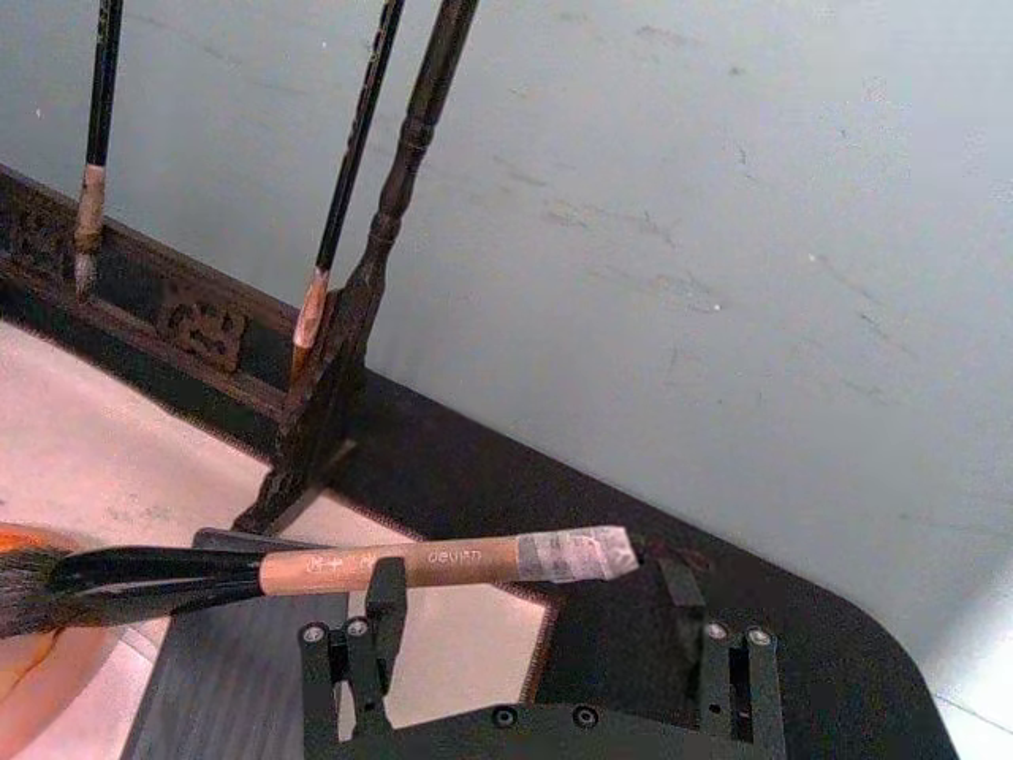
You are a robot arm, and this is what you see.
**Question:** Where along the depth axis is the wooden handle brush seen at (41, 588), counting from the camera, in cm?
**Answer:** 18.2cm.

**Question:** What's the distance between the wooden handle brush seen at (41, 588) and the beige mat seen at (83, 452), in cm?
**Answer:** 15.7cm.

